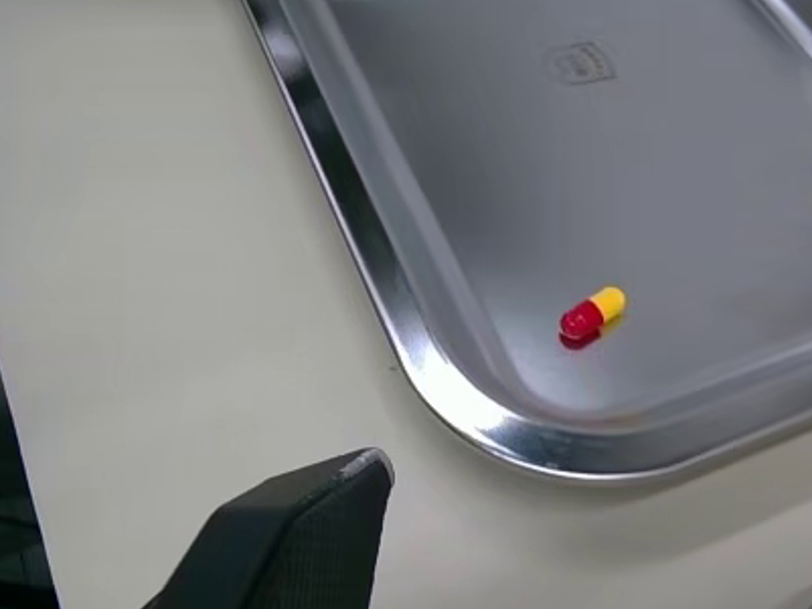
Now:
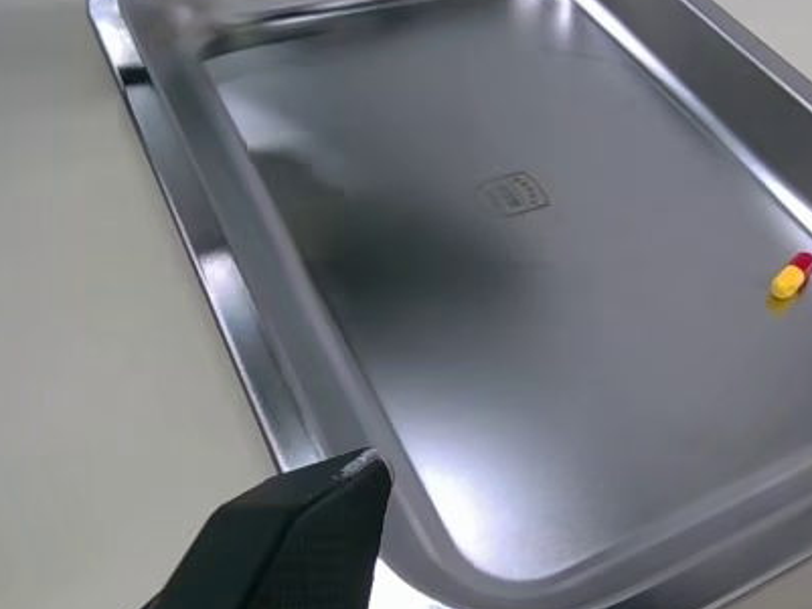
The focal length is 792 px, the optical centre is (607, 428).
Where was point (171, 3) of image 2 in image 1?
out of view
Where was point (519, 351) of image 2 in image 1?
[581, 210]
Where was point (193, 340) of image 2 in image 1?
[278, 178]
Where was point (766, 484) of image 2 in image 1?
[804, 348]
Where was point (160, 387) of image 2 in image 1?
[248, 217]
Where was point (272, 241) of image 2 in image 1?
[351, 91]
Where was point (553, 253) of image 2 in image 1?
[617, 124]
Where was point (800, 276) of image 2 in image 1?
out of view
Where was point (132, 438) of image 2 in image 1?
[223, 260]
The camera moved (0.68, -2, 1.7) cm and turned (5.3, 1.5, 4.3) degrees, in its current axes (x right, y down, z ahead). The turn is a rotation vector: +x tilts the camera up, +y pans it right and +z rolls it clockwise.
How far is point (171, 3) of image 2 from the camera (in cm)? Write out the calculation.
In image 1: out of view, so can't triangulate
Estimated depth: about 27.7 cm
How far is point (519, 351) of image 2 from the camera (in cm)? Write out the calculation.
In image 1: (581, 210)
Lens distortion: small
With the camera's turn undone = (581, 210) rotated by (-5.3, -1.5, -4.3) degrees = (548, 290)
Disparity in y = 290 - 351 = -61 px
Pixels from centre = 290 - 428 = -138 px
Depth = (focal length * move down - pixels from centre * move ahead) / disparity = (792 * (-2) - (-138) * 1.7) / (-61) = (-1584 - (-234.6)) / (-61) = -1349.4 / (-61) = 22.1 cm
